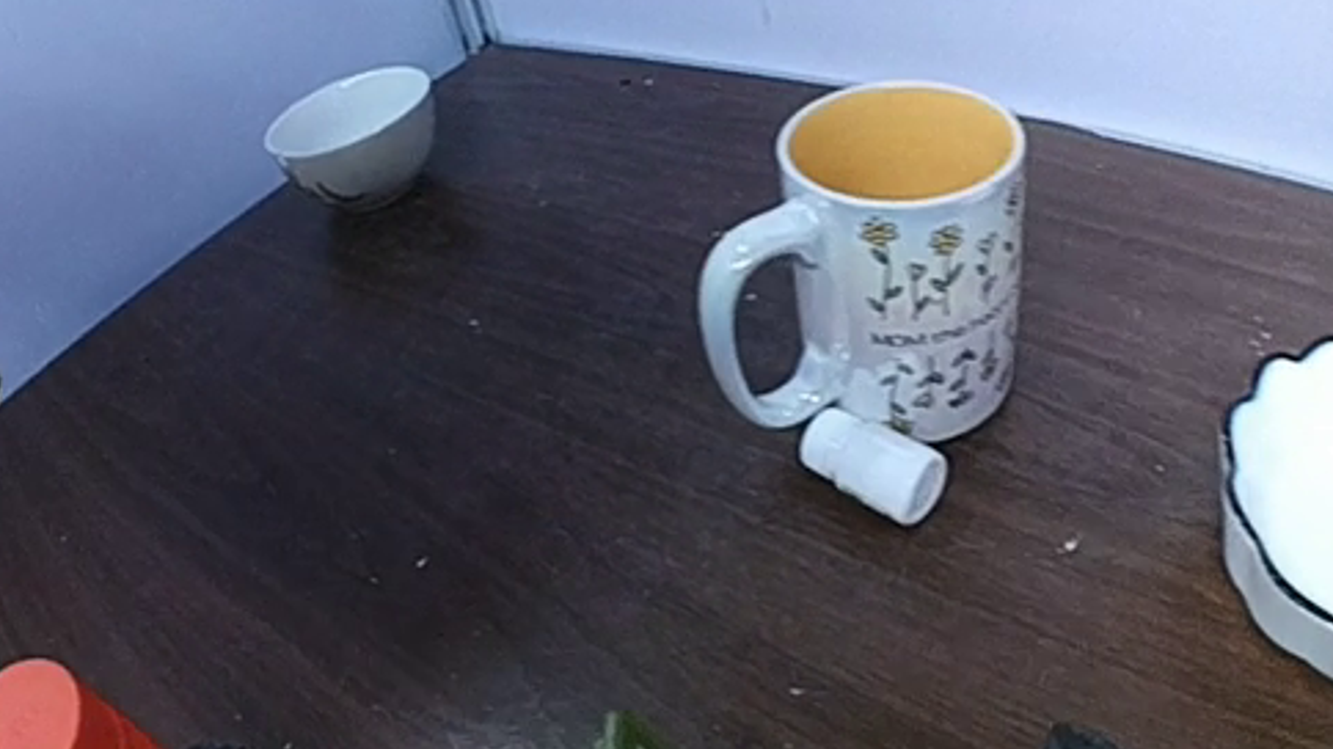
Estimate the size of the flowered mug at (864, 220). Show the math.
Real size ≈ 12.4 cm
Edges: (849, 408), (876, 87)
Size in pixels = √((876 − 849)² + (408 − 87)²) = 322 px
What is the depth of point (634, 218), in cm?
53.2
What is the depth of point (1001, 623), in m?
0.29
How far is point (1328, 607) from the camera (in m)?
0.25
